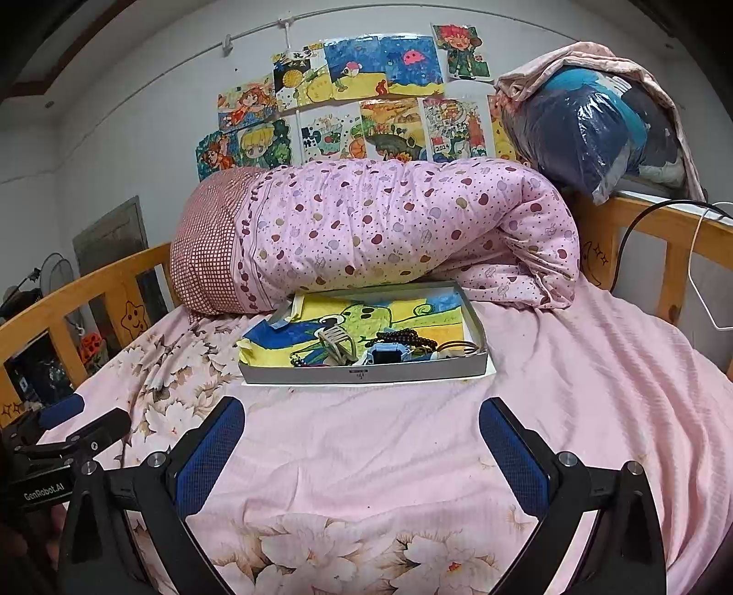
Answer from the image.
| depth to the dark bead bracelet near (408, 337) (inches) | 14.3 |
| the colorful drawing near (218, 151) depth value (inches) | 39.7 |
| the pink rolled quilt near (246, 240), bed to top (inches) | 13.1 |
